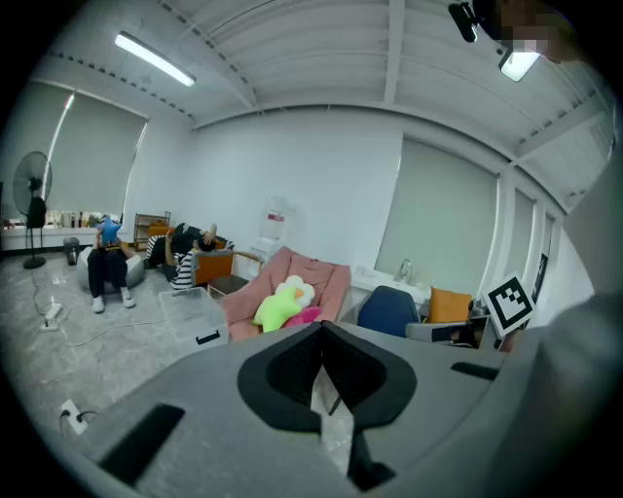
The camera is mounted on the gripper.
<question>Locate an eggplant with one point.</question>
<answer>no eggplant in view</answer>
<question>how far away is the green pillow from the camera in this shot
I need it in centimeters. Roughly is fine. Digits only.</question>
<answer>77</answer>
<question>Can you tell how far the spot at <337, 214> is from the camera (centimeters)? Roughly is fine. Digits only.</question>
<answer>156</answer>
